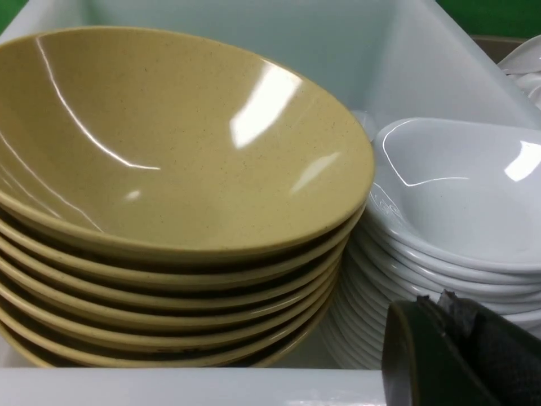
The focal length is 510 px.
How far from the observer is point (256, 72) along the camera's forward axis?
1.161 feet

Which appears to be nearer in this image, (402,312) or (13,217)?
(402,312)

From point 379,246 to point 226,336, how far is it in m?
0.101

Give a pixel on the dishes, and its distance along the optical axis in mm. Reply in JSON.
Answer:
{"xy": [484, 192], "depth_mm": 321}

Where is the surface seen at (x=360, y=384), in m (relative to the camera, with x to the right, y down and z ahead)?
(0.033, 0.067, 0.190)

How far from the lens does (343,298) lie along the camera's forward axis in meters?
0.314

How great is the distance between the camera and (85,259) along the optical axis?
0.659 ft

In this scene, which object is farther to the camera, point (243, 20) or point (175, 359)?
point (243, 20)

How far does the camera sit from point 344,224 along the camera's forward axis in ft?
0.807

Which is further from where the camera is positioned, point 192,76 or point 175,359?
point 192,76

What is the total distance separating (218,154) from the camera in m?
0.357

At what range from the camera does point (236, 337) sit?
8.90 inches

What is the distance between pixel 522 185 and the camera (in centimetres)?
31.8

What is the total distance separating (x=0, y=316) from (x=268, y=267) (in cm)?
12.6

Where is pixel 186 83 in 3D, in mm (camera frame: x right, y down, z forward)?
(-59, -84, 355)

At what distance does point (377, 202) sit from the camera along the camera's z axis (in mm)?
281

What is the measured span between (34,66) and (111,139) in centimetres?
6.6

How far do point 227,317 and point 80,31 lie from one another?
219 millimetres
